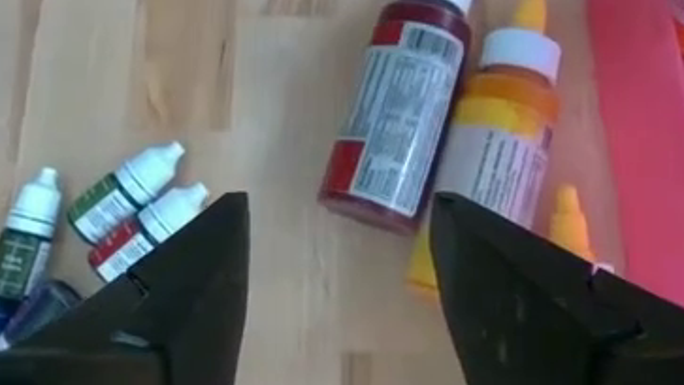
**Question:** If something struck the yellow bottle near [505, 116] on its left as seen in the photo, would the yellow bottle near [505, 116] move toward the edge or the middle of the frame?
**Answer:** the edge

**Question:** If this image were rotated a full 360 degrees, on which side of the red bottle near [392, 134] would the yellow bottle near [505, 116] be, left or right?
**Answer:** right

